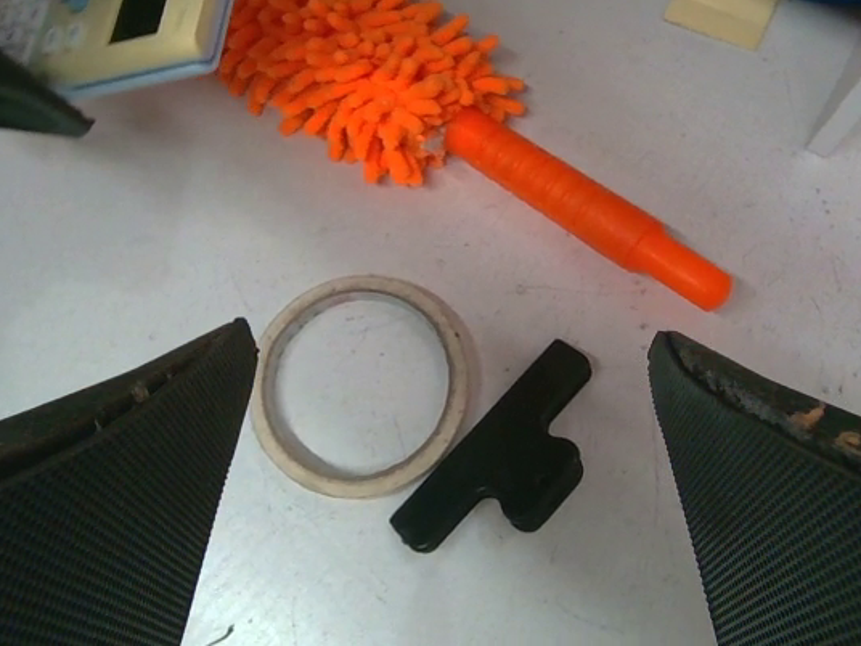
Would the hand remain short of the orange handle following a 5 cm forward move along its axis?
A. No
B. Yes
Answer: B
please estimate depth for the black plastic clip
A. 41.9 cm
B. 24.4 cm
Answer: B
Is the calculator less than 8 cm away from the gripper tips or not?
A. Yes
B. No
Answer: B
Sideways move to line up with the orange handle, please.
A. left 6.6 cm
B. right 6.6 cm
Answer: B
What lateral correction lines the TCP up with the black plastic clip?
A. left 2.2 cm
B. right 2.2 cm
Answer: B
